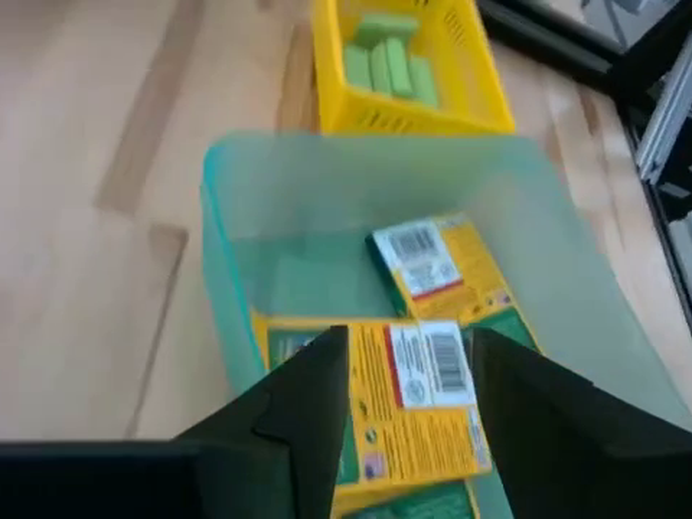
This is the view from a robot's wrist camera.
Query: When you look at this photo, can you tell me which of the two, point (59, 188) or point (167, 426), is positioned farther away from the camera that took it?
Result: point (59, 188)
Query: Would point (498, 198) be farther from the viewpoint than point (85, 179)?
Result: yep
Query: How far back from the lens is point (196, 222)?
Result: 9.0 in
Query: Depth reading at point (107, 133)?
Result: 9.2 in
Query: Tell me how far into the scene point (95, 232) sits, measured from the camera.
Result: 8.2 in
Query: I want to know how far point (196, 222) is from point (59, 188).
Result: 2.3 in
